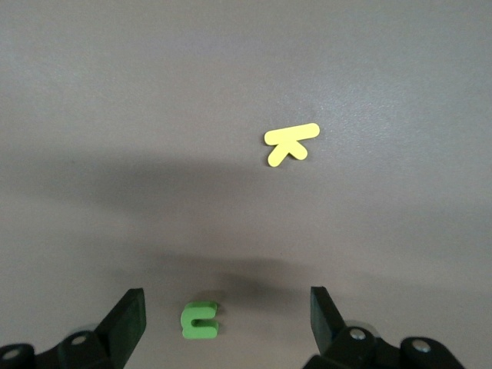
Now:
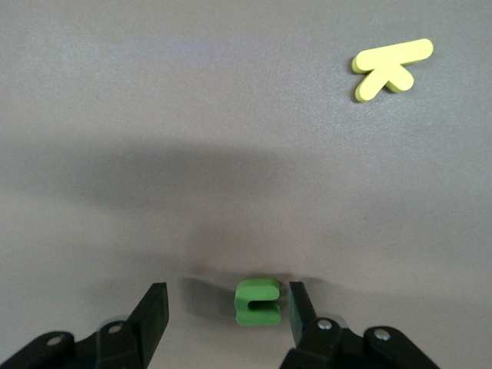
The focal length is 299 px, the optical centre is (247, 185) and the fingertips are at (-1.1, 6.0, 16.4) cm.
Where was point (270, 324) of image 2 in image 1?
[209, 338]
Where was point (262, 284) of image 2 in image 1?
[203, 306]
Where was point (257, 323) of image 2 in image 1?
[198, 336]
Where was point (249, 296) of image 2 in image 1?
[192, 315]
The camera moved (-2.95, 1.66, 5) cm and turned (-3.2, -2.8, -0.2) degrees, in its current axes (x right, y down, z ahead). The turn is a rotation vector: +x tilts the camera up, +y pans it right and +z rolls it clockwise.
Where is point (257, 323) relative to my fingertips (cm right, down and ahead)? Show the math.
In image 1: (198, 336)
Lens distortion: small
Corrected for the turn = (198, 336) rotated by (3.2, 2.8, 0.2) degrees = (213, 315)
Disparity in x = 213 - 257 = -44 px
Pixels from centre = 213 - 247 = -34 px
Depth = (focal length × move right - pixels from centre × move ahead) / disparity = (299 × (-2.95) - (-34) × 5) / (-44) = (-882.05 - (-170)) / (-44) = -712.05 / (-44) = 16.2 cm
Right of the camera = (x - centre x) × depth / focal length = (257 - 247) × 16.2 / 299 = 0.5 cm
Down from the camera = (y - centre y) × depth / focal length = (323 - 185) × 16.2 / 299 = 7.5 cm
Offset = (right, down, depth) - fingertips = (0.5, 7.5, 16.2) - (-1.1, 6.0, 16.4) = (1.6, 1.5, -0.2) cm
Between the fingers? maybe
